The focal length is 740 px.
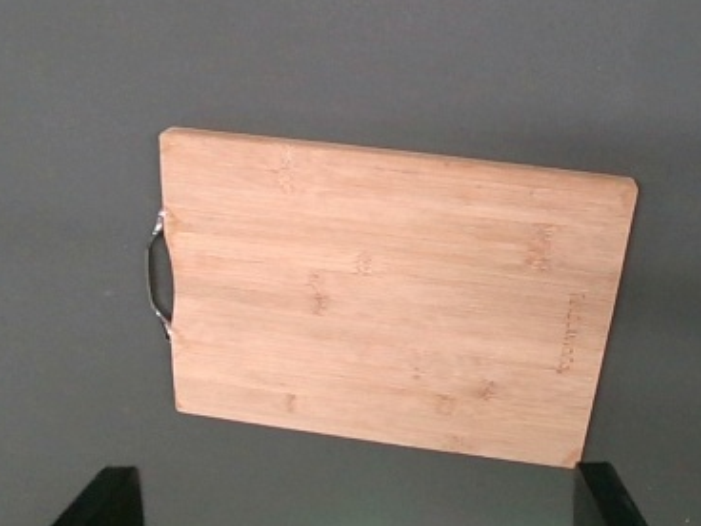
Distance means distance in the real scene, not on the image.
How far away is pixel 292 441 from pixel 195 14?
13.71 inches

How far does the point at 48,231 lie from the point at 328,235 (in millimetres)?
226

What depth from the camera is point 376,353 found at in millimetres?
568

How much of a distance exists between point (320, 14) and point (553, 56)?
154 millimetres

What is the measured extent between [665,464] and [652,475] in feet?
0.05

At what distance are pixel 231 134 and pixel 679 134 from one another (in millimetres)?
305

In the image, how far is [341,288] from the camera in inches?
21.66

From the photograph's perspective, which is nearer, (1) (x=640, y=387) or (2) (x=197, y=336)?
(1) (x=640, y=387)

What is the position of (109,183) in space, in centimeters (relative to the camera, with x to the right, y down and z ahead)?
(-17.9, -5.9, 56.3)

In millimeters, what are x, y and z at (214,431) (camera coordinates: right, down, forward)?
(-114, 142, 643)

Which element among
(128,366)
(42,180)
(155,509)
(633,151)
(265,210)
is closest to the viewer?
(633,151)

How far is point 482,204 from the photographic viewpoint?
0.50 m

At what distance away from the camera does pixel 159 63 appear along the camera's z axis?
1.695 feet

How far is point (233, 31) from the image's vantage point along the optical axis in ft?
1.63

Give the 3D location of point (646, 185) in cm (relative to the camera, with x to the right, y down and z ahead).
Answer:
(20.1, -5.2, 48.5)

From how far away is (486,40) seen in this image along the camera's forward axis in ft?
1.53

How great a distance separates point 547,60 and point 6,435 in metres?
0.57

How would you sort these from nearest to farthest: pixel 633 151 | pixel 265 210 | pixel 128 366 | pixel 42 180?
pixel 633 151 < pixel 265 210 < pixel 42 180 < pixel 128 366

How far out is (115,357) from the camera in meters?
0.63

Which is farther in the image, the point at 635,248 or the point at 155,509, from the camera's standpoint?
the point at 155,509

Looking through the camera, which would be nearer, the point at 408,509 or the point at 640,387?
the point at 640,387

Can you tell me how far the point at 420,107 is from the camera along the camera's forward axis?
19.42 inches

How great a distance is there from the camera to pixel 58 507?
2.351 ft
